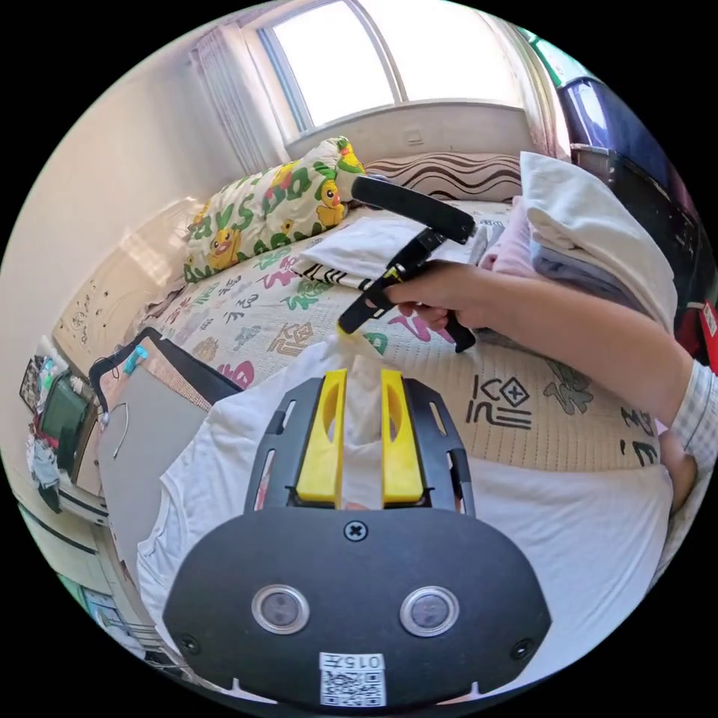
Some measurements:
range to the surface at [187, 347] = 54.9 centimeters
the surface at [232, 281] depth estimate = 77.4 centimeters
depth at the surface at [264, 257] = 82.1 centimeters
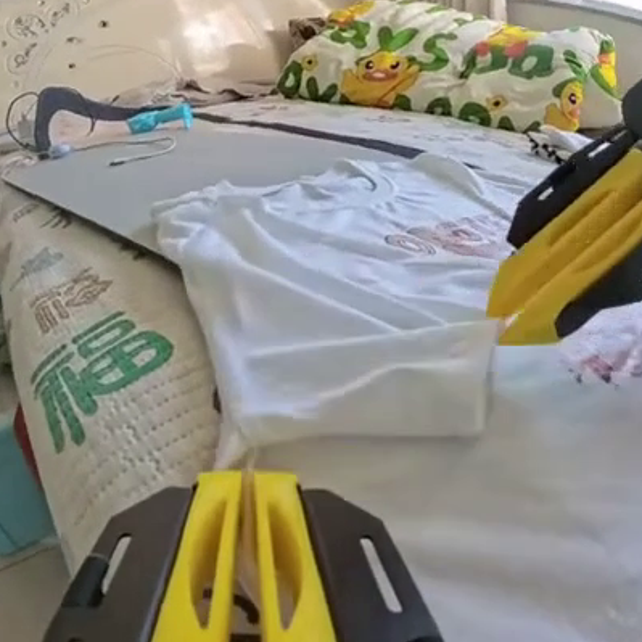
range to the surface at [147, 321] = 32.1 centimeters
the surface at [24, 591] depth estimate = 56.6 centimeters
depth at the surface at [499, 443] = 20.8 centimeters
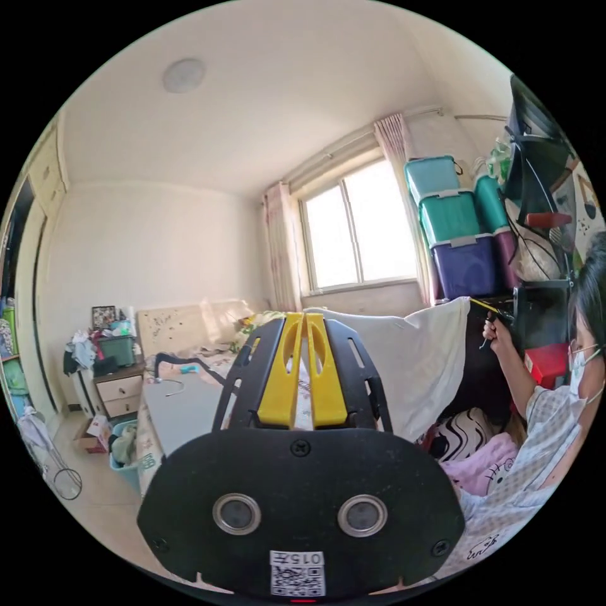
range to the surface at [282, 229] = 266.2 centimeters
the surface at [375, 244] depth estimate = 209.4 centimeters
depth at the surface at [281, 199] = 259.7 centimeters
